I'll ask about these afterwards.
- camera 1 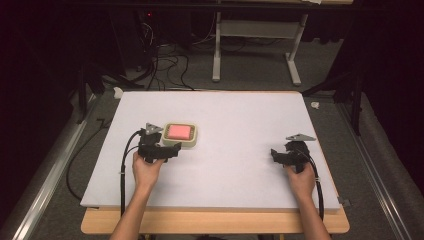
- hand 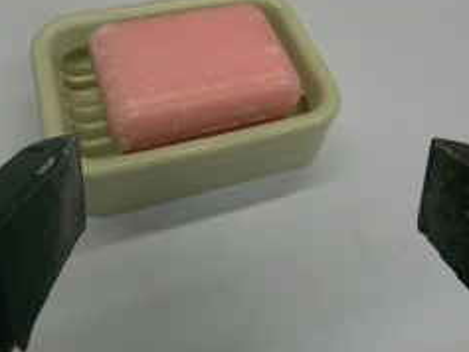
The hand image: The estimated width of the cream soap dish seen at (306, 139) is 0.121 m.
